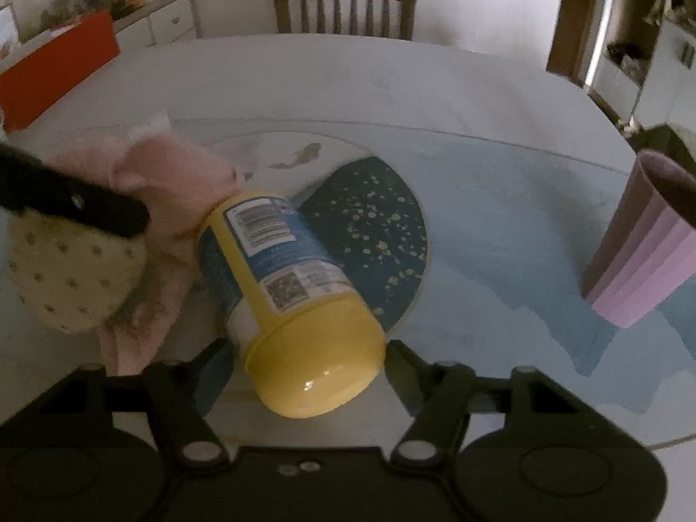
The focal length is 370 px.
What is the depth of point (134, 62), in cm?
52.7
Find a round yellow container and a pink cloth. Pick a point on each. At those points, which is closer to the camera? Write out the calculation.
Round yellow container: pixel (309, 339), depth: about 12.1 cm
Pink cloth: pixel (178, 179), depth: about 16.0 cm
Comparison: 12.1 < 16.0
Closer to the camera: round yellow container
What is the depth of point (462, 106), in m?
0.354
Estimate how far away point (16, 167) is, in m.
0.089
